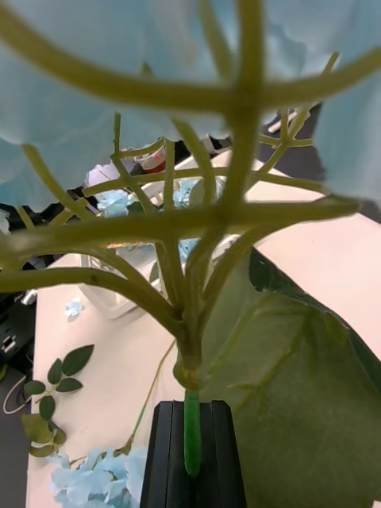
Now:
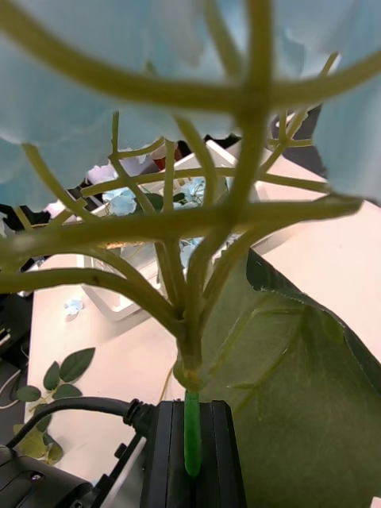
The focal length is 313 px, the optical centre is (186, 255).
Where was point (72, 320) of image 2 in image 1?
[73, 320]
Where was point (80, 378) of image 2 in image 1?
[81, 372]
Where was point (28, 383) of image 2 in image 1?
[34, 378]
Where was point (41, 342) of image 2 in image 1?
[45, 342]
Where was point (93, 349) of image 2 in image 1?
[92, 346]
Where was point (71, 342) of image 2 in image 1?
[72, 340]
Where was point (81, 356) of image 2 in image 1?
[81, 353]
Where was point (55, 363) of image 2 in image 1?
[57, 359]
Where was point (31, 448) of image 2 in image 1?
[37, 435]
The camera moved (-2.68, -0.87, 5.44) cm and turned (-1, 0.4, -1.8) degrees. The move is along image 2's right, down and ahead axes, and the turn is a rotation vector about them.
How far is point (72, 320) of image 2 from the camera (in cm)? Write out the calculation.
Same point in image 1: (73, 320)
Lens distortion: small
Without the rotation = (73, 320) rotated by (1, -0.4, 1.8) degrees = (69, 311)
Disparity in y = 311 - 320 = -9 px, too small to triangulate
Depth by eye ≈ 68.1 cm
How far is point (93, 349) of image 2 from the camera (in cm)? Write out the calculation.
Same point in image 1: (92, 346)
Lens distortion: small
Without the rotation = (92, 346) rotated by (1, -0.4, 1.8) degrees = (87, 337)
Disparity in y = 337 - 349 = -12 px
Pixels from centre = 337 - 255 = 82 px
Depth = (focal length × move down - pixels from centre × move ahead) / disparity = (313 × (-0.87) - 82 × 5.44) / (-12) = (-272.31 - 446.08) / (-12) = -718.39 / (-12) = 59.9 cm
